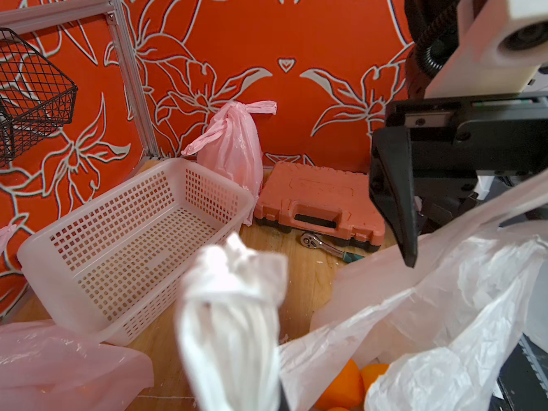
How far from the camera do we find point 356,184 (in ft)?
2.146

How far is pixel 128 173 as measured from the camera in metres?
0.804

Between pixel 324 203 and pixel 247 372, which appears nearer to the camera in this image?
pixel 247 372

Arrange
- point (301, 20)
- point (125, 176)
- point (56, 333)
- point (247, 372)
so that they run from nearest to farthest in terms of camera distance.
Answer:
point (247, 372)
point (56, 333)
point (301, 20)
point (125, 176)

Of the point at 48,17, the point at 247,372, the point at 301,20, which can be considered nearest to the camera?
the point at 247,372

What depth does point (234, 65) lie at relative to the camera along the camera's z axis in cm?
71.6

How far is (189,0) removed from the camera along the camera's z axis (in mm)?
634

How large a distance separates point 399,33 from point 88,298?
0.829 m

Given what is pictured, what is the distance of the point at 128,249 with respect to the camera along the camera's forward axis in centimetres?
56.0

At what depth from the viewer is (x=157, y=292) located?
1.282 feet

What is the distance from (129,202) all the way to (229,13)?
48.1cm

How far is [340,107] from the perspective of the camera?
2.484ft

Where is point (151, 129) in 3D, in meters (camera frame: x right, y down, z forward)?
(-0.401, -0.231, 0.857)

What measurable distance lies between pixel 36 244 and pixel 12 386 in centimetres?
25.6

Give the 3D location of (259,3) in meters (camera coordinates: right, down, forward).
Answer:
(-0.035, -0.445, 0.626)

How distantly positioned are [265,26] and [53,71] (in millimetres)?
475

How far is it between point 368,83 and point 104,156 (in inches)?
27.97

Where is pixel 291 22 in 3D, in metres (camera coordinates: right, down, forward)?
(0.040, -0.409, 0.646)

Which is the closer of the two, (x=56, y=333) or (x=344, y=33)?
(x=56, y=333)

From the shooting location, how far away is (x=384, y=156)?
16.7cm

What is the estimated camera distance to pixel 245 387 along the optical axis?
0.238 ft

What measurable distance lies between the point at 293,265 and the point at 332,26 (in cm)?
51.9

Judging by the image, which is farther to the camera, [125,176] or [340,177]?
[125,176]
